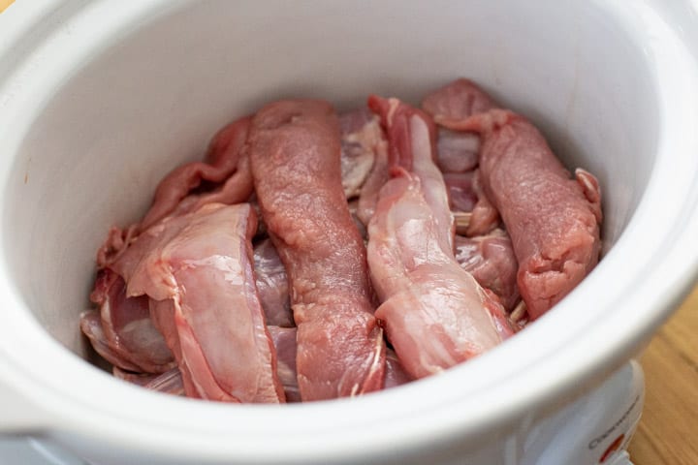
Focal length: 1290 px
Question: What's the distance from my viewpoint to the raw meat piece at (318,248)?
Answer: about 538 mm

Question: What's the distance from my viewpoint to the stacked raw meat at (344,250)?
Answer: about 538 mm

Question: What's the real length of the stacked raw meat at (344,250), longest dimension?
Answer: about 225 mm

